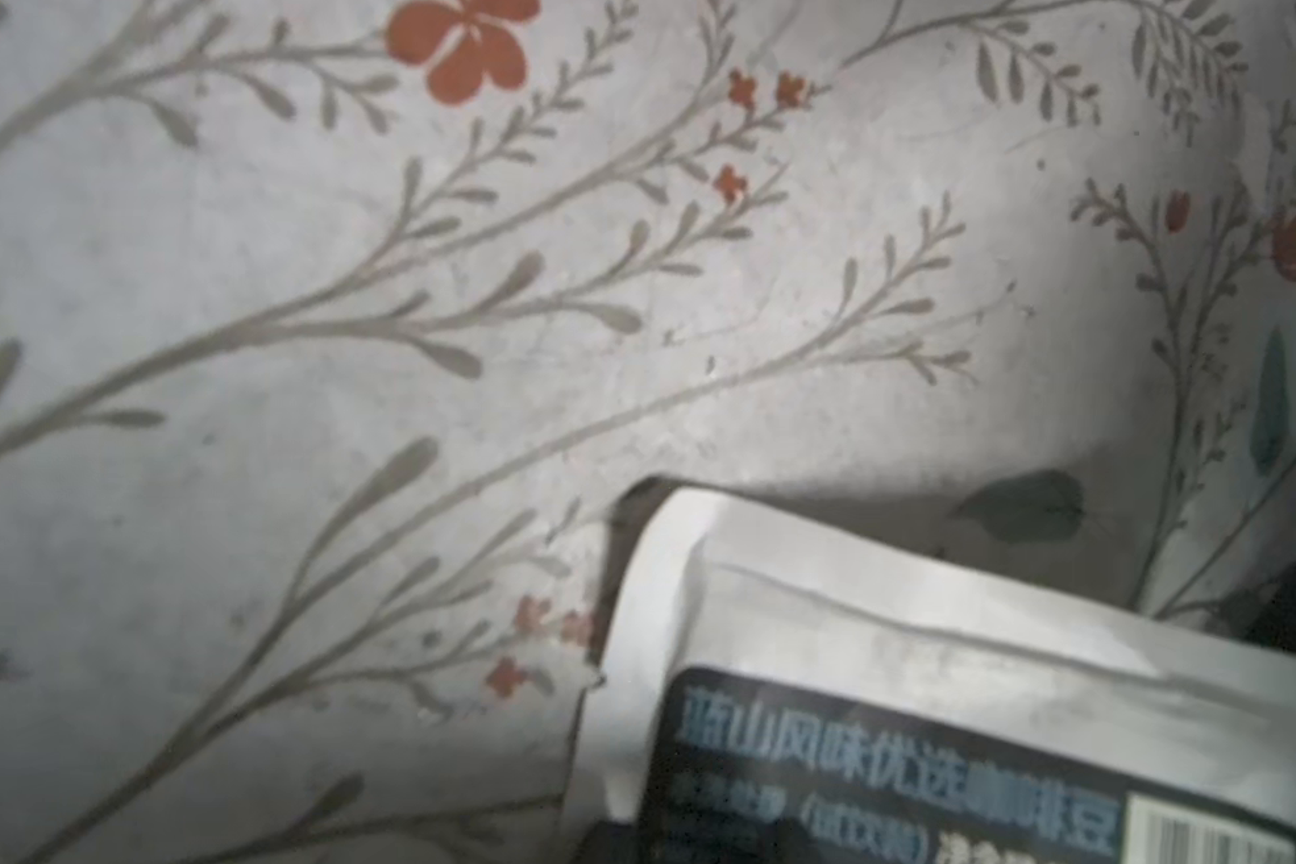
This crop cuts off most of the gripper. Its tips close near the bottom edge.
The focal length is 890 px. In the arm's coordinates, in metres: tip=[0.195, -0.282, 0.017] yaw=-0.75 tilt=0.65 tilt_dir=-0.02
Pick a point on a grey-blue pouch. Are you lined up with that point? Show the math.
Grey-blue pouch: at (1000, 802)
Going straight down, the gripper lands at: (689, 860)
Offset right in the picture ≈ 0.027 m
Offset up in the picture ≈ 0.008 m
Picture right, in the arm's axes = (cos(yaw), sin(yaw)) = (cos(-0.75), sin(-0.75)) = (0.732, -0.682)
Picture up, in the arm's axes = (-sin(yaw), cos(yaw)) = (0.682, 0.732)
Move = offset right × picture right + offset up × picture up = 0.027 × (0.732, -0.682) + 0.008 × (0.682, 0.732) = (0.025, -0.013) m
Target = tip + move = (0.195, -0.282) + (0.025, -0.013) = (0.220, -0.295) m
Length of the move = √(0.025² + (-0.013)²) = 0.028 m
Lined up (within 0.02 m)? 0.028 ≥ 0.02, so no
